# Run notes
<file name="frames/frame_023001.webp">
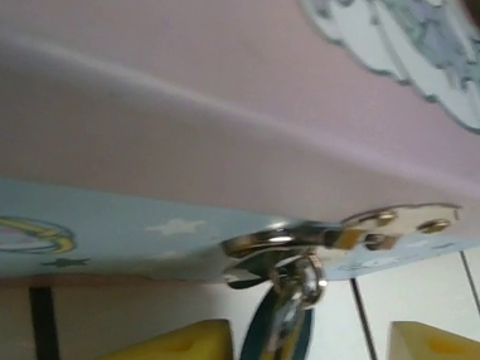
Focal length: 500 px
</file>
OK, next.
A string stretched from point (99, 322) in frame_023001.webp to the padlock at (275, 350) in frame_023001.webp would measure 4 centimetres.
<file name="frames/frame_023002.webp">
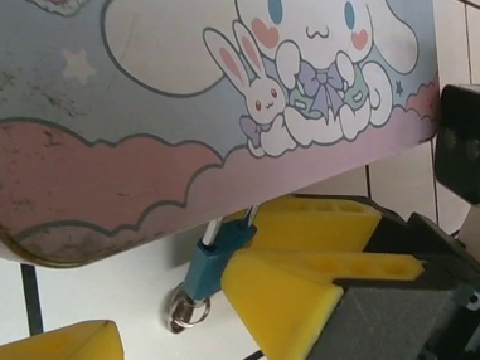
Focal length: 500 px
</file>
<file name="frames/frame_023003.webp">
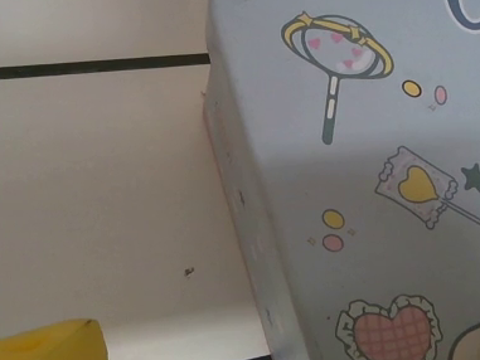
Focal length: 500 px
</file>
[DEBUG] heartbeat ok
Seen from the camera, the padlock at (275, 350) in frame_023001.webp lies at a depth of 8 centimetres.
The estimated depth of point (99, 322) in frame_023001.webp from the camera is 10 centimetres.
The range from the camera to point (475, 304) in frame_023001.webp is 22 centimetres.
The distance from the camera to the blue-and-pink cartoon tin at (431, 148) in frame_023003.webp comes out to 9 centimetres.
